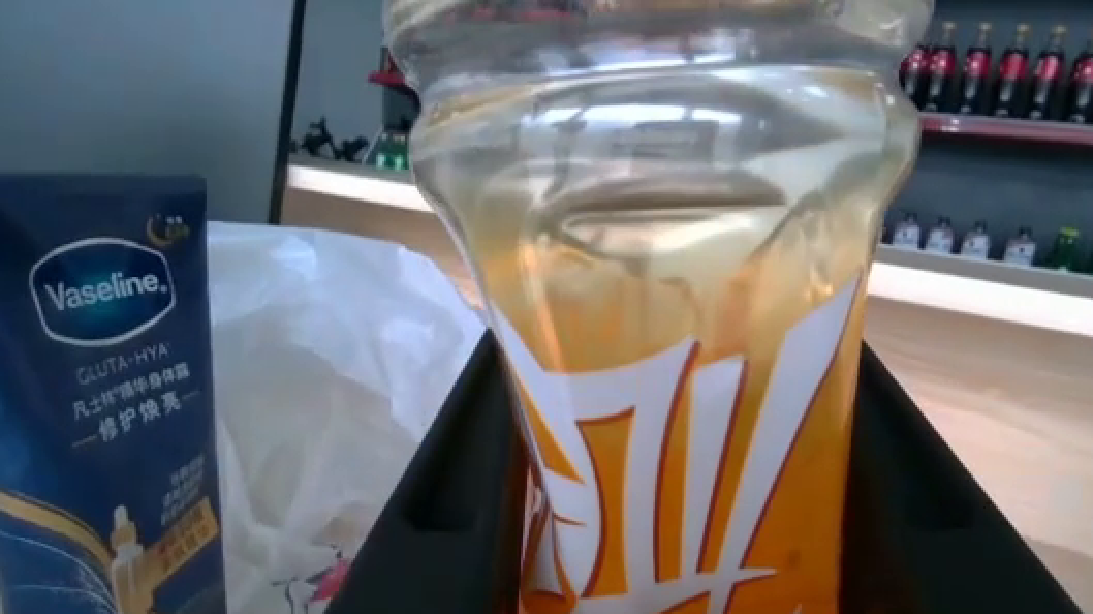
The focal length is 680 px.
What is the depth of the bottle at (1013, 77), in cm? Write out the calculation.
Physical size: about 19.7 cm
Edges: (1008, 116), (1022, 26)
Size in the image = sqrt((1022 - 1008)^2 + (116 - 26)^2) = 91 px
Distance from the camera = focal length * physical size / size in the image = 680 * 19.7 / 91 = 147.2 cm
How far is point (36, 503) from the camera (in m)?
0.193
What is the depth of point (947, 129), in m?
1.603
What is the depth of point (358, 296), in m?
0.325
